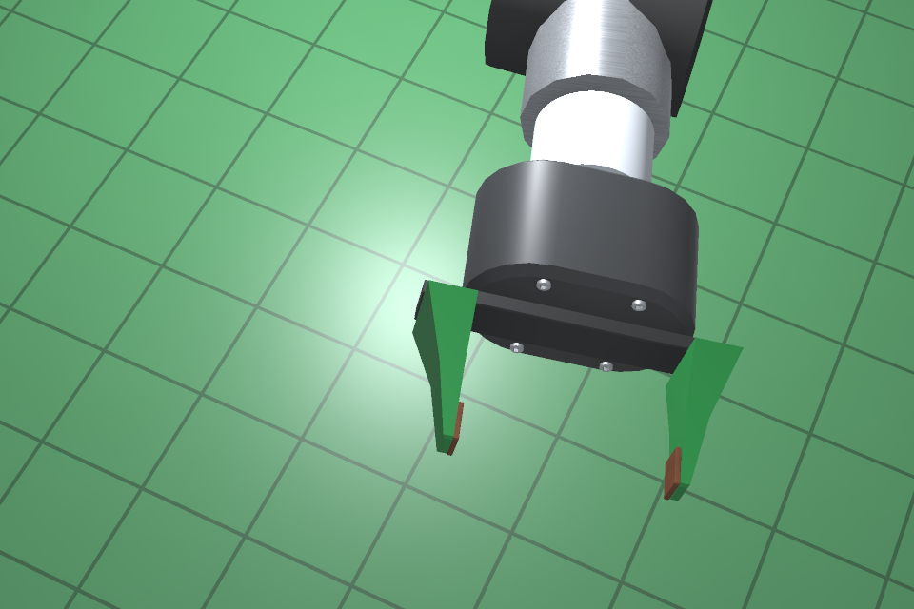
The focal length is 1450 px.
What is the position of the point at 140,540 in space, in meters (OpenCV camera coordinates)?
(-0.133, 0.099, 0.611)

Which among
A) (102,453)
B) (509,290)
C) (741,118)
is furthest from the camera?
(741,118)

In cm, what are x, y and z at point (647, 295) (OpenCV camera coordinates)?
(6.6, -0.3, 50.0)

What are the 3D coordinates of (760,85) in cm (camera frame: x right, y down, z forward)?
(15.6, -11.3, 74.8)

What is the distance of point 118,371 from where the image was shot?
0.651 metres

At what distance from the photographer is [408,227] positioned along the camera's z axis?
69.5 centimetres

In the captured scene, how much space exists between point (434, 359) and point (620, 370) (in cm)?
8.1

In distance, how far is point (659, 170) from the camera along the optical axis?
71.8 centimetres

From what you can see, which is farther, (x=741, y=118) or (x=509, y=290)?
(x=741, y=118)

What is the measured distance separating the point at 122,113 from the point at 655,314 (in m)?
0.337

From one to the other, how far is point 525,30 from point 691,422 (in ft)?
0.607

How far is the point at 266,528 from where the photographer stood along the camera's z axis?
615mm

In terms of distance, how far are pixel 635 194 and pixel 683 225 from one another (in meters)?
0.021

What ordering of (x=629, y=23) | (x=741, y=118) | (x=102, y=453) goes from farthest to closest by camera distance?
(x=741, y=118), (x=102, y=453), (x=629, y=23)

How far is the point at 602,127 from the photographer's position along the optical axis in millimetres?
542

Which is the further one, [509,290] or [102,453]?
[102,453]

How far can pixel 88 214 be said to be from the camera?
2.275 feet

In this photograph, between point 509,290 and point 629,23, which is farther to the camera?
point 629,23

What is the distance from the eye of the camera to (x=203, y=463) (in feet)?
2.064

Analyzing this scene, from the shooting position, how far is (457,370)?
488mm

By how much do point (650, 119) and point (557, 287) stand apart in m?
0.101

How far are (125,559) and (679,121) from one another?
34.5cm

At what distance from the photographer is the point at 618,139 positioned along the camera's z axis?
540 mm
